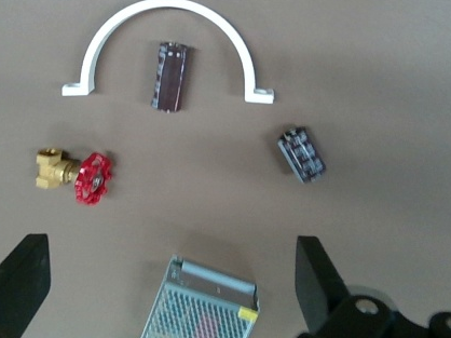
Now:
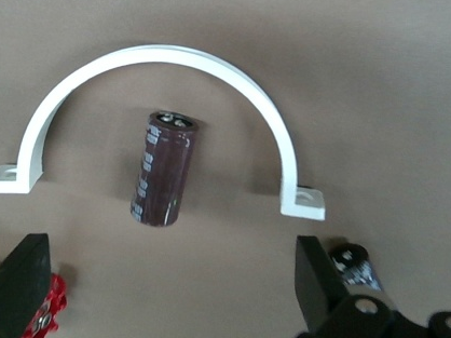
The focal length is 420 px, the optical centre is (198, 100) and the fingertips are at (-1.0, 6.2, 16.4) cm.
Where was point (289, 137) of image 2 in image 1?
[249, 54]
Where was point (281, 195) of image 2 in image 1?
[244, 90]
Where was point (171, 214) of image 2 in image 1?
[176, 104]
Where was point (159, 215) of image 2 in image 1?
[168, 103]
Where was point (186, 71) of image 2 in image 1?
[181, 14]
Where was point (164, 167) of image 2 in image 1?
[170, 72]
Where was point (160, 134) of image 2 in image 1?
[166, 51]
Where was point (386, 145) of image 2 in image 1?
[314, 56]
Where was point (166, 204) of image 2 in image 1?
[173, 96]
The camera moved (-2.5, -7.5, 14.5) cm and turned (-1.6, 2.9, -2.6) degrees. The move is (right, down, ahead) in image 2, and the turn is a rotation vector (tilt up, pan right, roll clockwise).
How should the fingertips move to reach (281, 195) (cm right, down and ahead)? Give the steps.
Same point in image 1: (244, 90)
Lens distortion: small
Without the rotation = (244, 90) rotated by (1.6, -2.9, 2.6) degrees = (223, 80)
Parallax in y = 80 - 195 = -115 px
Pixels from centre = 80 - 100 = -20 px
Depth = (focal length * move down - pixels from centre * move ahead) / parallax = (420 * (-7.5) - (-20) * 14.5) / (-115) = (-3150 - (-290)) / (-115) = -2860 / (-115) = 24.9 cm
Right of the camera = (x - centre x) * depth / focal length = (281 - 198) * 24.9 / 420 = 4.9 cm
Down from the camera = (y - centre y) * depth / focal length = (195 - 100) * 24.9 / 420 = 5.6 cm
Offset = (right, down, depth) - fingertips = (4.9, 5.6, 24.9) - (-1.0, 6.2, 16.4) = (5.9, -0.6, 8.5) cm
Between the fingers? no
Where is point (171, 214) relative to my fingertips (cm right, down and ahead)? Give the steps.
Same point in image 1: (176, 104)
Lens distortion: small
Without the rotation = (176, 104) rotated by (1.6, -2.9, 2.6) degrees = (155, 91)
Parallax in y = 91 - 214 = -123 px
Pixels from centre = 91 - 100 = -9 px
Depth = (focal length * move down - pixels from centre * move ahead) / parallax = (420 * (-7.5) - (-9) * 14.5) / (-123) = (-3150 - (-130.5)) / (-123) = -3019.5 / (-123) = 24.5 cm
Right of the camera = (x - centre x) * depth / focal length = (171 - 198) * 24.5 / 420 = -1.6 cm
Down from the camera = (y - centre y) * depth / focal length = (214 - 100) * 24.5 / 420 = 6.7 cm
Offset = (right, down, depth) - fingertips = (-1.6, 6.7, 24.5) - (-1.0, 6.2, 16.4) = (-0.6, 0.5, 8.1) cm
Between the fingers? no
